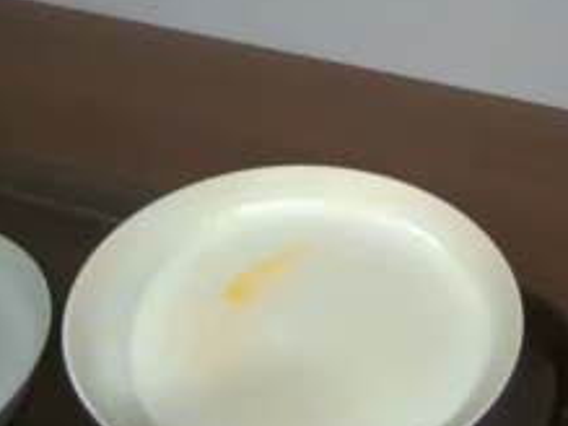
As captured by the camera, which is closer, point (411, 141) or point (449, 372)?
point (449, 372)

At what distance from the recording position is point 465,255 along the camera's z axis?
38.4 centimetres

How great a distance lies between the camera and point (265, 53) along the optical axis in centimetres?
68.4

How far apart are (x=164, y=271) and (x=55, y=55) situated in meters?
0.334

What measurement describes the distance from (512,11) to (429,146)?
0.428 feet

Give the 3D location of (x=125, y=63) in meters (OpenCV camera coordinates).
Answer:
(-0.118, -0.115, 0.657)

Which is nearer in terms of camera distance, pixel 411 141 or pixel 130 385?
pixel 130 385

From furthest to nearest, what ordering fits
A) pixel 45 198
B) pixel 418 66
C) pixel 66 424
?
pixel 418 66
pixel 45 198
pixel 66 424

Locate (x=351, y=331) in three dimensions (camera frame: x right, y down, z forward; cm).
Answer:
(3.0, 5.1, 37.0)

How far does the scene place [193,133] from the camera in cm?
56.2

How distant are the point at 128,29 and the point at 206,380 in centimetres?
43.9

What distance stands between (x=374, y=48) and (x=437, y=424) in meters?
0.390

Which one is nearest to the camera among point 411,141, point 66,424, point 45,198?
point 66,424

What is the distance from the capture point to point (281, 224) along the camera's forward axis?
41.8cm

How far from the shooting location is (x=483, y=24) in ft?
1.989

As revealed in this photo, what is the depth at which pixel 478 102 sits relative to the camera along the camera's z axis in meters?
0.617

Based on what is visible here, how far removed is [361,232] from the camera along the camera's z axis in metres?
0.414

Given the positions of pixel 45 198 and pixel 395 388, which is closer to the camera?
pixel 395 388

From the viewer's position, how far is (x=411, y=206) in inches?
16.14

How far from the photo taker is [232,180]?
1.395 ft

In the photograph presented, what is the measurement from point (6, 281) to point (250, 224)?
112mm

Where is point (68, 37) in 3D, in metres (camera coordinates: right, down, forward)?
(-0.171, -0.143, 0.701)

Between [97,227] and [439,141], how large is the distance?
23.2 centimetres
